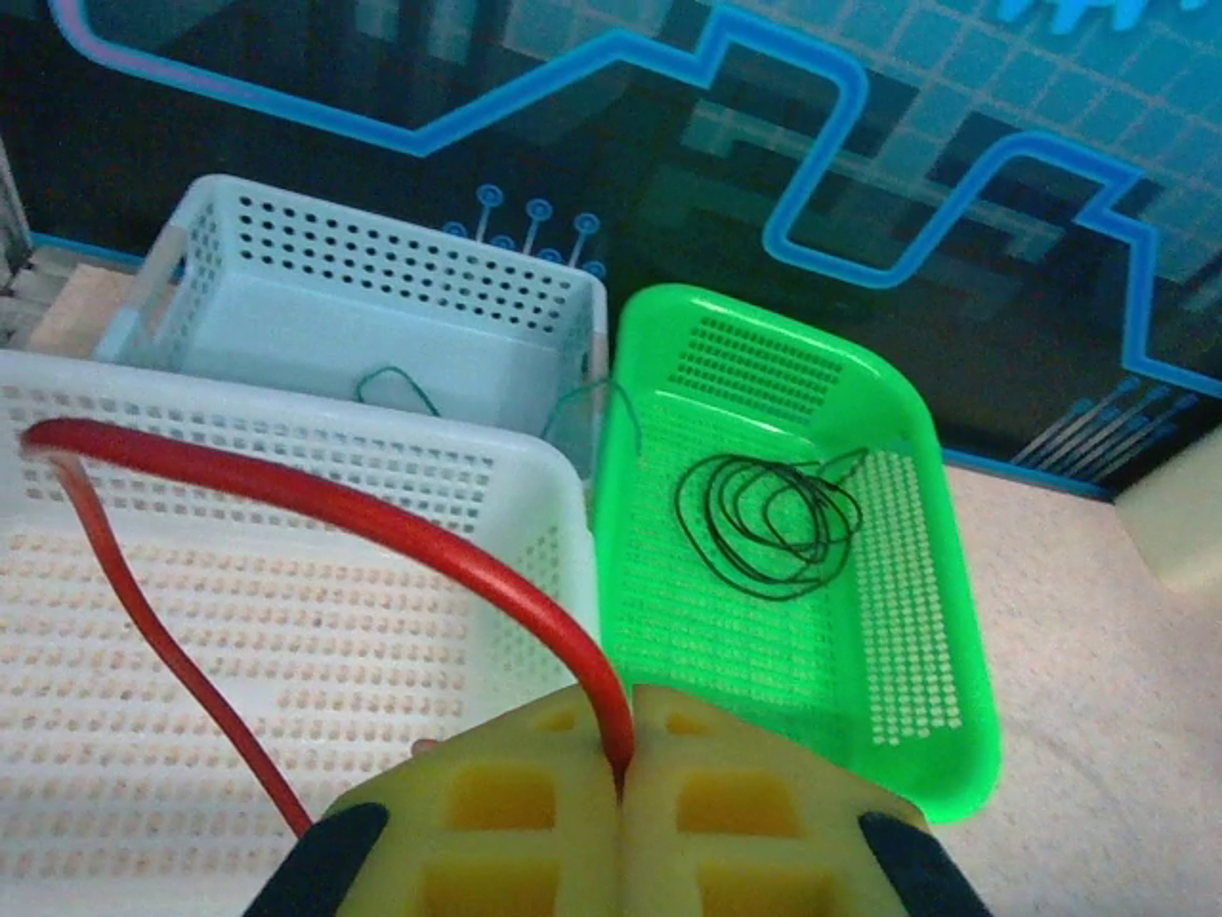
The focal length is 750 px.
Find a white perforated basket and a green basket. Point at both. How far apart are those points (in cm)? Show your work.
White perforated basket: at (308, 295), depth ≈ 58.1 cm
Green basket: at (867, 669), depth ≈ 53.2 cm
Offset across the image ≈ 50.6 cm
Depth offset = 58.1 − 53.2 = 4.9 cm
Total distance = √(offset across the image² + depth offset²) = √(50.6² + 4.9²) = 50.8 cm
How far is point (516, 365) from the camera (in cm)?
61.6
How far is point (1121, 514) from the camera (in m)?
0.784
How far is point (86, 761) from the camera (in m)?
0.361
